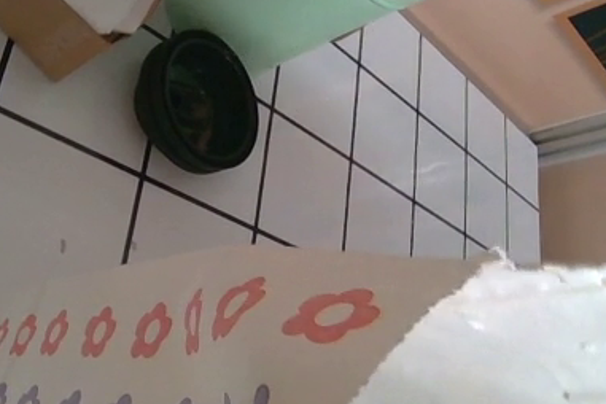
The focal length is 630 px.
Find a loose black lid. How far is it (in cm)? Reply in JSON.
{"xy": [198, 101], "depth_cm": 41.4}
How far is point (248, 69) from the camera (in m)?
0.444
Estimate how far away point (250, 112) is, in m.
0.425
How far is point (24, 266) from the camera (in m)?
0.329
